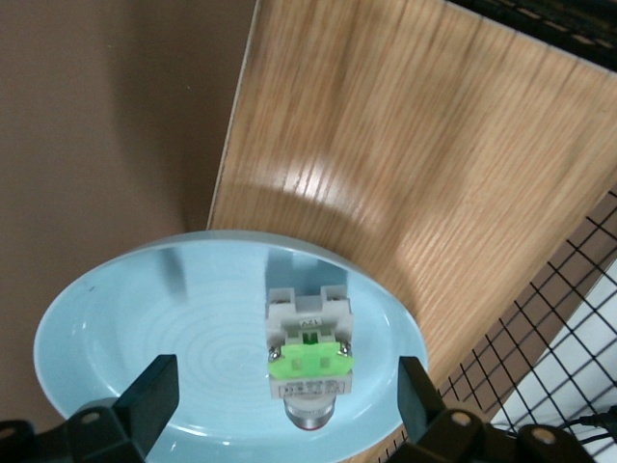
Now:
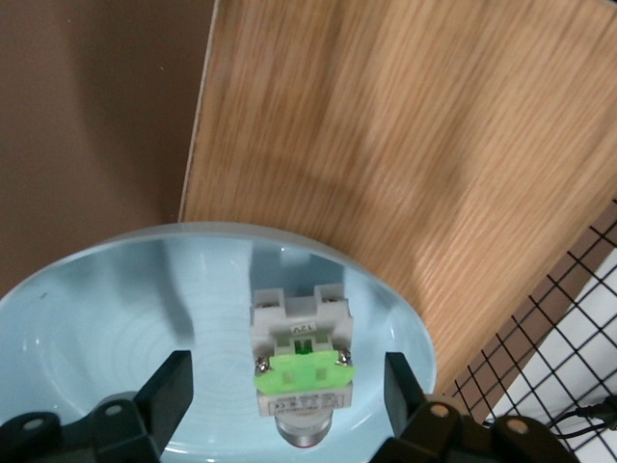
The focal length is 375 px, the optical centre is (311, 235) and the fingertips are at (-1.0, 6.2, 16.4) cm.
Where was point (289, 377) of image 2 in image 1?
[297, 364]
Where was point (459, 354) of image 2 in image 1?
[452, 352]
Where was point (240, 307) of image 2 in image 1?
[257, 303]
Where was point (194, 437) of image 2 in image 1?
[211, 420]
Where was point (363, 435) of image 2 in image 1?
[365, 425]
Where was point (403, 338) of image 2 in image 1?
[399, 334]
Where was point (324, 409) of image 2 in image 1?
[327, 394]
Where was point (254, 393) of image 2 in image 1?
[266, 378]
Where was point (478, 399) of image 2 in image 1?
[468, 395]
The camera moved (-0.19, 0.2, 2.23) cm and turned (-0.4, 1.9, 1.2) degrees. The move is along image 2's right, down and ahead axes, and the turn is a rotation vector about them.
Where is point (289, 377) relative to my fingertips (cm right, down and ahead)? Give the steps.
Match in image 1: (297, 364)
Lens distortion: small
With the camera's turn undone = (297, 364) rotated by (0.4, -1.9, -1.2) degrees = (287, 362)
Parallax in y = 362 - 377 = -15 px
Pixels from centre = 362 - 235 = 127 px
Depth = (focal length * move down - pixels from centre * move ahead) / parallax = (375 * 0.2 - 127 * 2.23) / (-15) = (75 - 283.21) / (-15) = -208.21 / (-15) = 13.9 cm
Right of the camera = (x - centre x) * depth / focal length = (289 - 311) * 13.9 / 375 = -0.8 cm
Down from the camera = (y - centre y) * depth / focal length = (377 - 235) * 13.9 / 375 = 5.3 cm
Offset = (right, down, depth) - fingertips = (-0.8, 5.3, 13.9) - (-1.0, 6.2, 16.4) = (0.2, -0.9, -2.5) cm
If I closed now, would that point be between the fingertips? maybe
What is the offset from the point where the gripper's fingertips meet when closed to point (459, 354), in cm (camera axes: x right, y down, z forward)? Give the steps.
Match in image 1: (452, 352)
Lens distortion: small
With the camera's turn undone = (452, 352) rotated by (0.4, -1.9, -1.2) degrees = (440, 345)
Parallax in x = 440 - 459 = -19 px
Pixels from centre = 440 - 311 = 129 px
Depth = (focal length * move right - pixels from centre * move ahead) / parallax = (375 * (-0.19) - 129 * 2.23) / (-19) = (-71.25 - 287.67) / (-19) = -358.92 / (-19) = 18.9 cm
Right of the camera = (x - centre x) * depth / focal length = (459 - 311) * 18.9 / 375 = 7.5 cm
Down from the camera = (y - centre y) * depth / focal length = (354 - 235) * 18.9 / 375 = 6.0 cm
Offset = (right, down, depth) - fingertips = (7.5, 6.0, 18.9) - (-1.0, 6.2, 16.4) = (8.5, -0.2, 2.5) cm
If I closed now, would that point be between the fingertips? no
